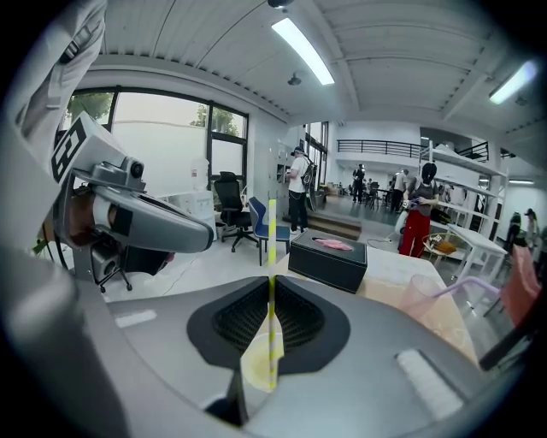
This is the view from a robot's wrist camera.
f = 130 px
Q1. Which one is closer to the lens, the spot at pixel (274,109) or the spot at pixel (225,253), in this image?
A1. The spot at pixel (225,253)

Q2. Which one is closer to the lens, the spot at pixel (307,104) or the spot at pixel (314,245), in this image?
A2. The spot at pixel (314,245)

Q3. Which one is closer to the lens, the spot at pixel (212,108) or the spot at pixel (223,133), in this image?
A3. The spot at pixel (212,108)

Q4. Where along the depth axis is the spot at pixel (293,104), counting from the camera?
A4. 2.5 m

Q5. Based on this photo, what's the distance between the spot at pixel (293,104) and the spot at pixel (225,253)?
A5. 3.4 m

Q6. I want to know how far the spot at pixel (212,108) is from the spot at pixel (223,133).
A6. 0.6 m

